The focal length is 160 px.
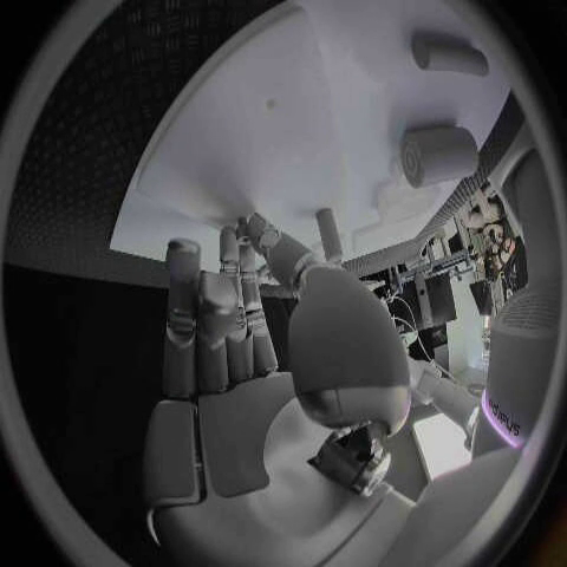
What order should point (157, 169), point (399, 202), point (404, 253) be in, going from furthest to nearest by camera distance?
point (404, 253)
point (399, 202)
point (157, 169)

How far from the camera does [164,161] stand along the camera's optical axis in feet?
0.197

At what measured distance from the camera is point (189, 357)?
2.87 inches

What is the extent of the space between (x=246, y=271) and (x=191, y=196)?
0.204ft

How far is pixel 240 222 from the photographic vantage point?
0.123m

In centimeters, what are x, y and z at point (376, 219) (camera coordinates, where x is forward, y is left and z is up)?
(19.1, -13.3, 7.1)

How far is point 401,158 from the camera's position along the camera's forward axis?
0.092 m

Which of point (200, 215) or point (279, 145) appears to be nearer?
point (279, 145)

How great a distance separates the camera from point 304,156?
8.8cm

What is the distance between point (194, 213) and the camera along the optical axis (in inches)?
4.04

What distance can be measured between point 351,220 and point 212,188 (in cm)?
16.5

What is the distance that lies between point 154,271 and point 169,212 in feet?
0.455

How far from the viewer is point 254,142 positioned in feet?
0.227

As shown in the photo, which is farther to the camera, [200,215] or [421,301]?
[421,301]

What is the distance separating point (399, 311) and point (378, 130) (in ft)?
4.683

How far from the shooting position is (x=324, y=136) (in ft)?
0.255

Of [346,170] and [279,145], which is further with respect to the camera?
[346,170]

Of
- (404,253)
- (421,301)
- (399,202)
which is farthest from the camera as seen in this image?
(421,301)

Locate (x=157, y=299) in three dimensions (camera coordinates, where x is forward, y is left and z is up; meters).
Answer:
(0.263, 0.246, -0.027)

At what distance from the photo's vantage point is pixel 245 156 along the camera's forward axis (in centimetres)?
7.6

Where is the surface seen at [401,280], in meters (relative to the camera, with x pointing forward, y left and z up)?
(1.021, -0.933, 0.014)

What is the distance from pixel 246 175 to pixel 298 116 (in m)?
0.041

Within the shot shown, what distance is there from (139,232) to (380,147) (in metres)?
0.214
